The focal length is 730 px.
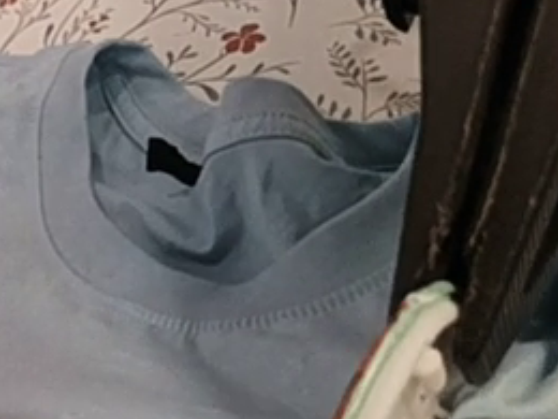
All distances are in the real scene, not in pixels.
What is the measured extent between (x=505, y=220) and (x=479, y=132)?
1.4cm

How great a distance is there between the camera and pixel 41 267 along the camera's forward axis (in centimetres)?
22.8

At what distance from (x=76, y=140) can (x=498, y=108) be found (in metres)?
0.186

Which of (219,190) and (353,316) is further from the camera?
(219,190)

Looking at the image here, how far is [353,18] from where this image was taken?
0.300 meters

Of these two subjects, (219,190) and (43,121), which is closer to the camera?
(219,190)

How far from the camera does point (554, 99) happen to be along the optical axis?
3.76 inches

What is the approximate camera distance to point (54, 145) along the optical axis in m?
0.257

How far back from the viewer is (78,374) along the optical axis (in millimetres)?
204

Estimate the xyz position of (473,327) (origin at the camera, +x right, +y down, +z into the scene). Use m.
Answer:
(0.026, 0.016, 0.096)

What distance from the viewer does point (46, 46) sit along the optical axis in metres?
0.302

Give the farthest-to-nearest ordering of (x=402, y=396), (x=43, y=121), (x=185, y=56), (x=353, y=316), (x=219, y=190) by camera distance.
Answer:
(x=185, y=56) > (x=43, y=121) > (x=219, y=190) > (x=353, y=316) > (x=402, y=396)

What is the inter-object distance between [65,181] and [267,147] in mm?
77

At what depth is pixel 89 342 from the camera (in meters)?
0.211

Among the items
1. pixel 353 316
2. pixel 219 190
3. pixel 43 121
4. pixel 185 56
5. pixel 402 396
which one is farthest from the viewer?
pixel 185 56

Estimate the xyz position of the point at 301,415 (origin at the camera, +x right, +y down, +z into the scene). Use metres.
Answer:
(0.005, 0.055, 0.191)

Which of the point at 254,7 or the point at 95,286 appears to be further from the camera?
the point at 254,7

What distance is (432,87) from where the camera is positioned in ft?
0.340

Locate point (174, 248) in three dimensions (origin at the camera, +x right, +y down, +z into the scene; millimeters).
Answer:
(-32, 12, 226)

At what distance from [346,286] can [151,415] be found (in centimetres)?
6.5

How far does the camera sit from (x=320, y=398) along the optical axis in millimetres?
193

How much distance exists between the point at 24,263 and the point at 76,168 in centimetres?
3.9

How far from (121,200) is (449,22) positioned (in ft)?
0.519
